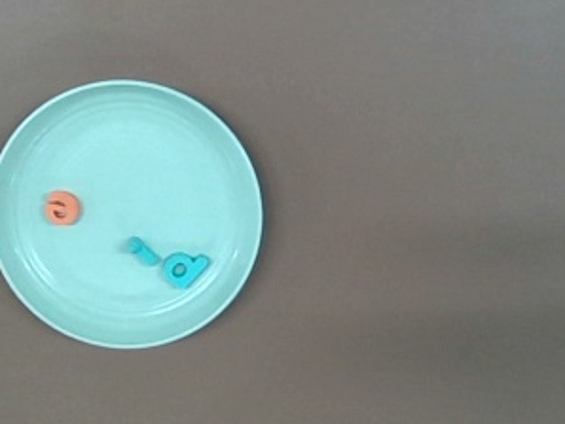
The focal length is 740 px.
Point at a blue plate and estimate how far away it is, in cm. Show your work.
Position in the image: (160, 176)
Edge pixels: (124, 82), (124, 347)
Apparent span = 347 - 82 = 265 px
Physical span: about 19.8 cm
Depth = focal length * physical span / apparent span = 740 * 19.8 / 265 = 55.3 cm
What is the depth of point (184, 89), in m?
0.54
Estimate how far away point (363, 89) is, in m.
0.53
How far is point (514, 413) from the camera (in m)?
0.58
